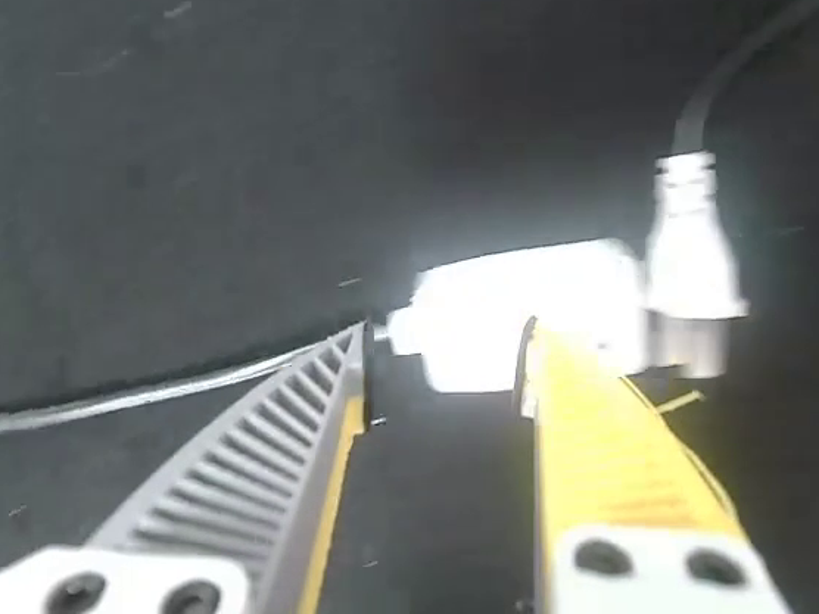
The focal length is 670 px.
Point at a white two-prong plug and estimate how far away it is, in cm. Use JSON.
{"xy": [691, 274], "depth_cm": 16.7}
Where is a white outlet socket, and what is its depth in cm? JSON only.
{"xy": [500, 312], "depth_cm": 15.6}
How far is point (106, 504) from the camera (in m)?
0.181
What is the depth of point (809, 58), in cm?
16.3
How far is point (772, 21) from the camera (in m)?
0.161
